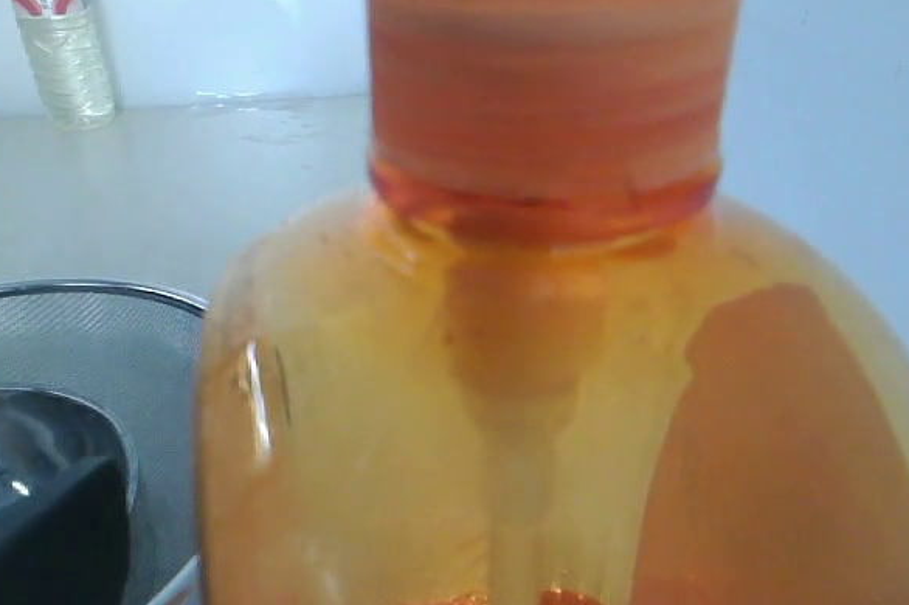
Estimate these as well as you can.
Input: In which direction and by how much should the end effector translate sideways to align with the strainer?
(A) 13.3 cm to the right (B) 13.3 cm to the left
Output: B
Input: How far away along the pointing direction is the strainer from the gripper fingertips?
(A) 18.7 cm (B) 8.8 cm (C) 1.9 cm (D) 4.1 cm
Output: A
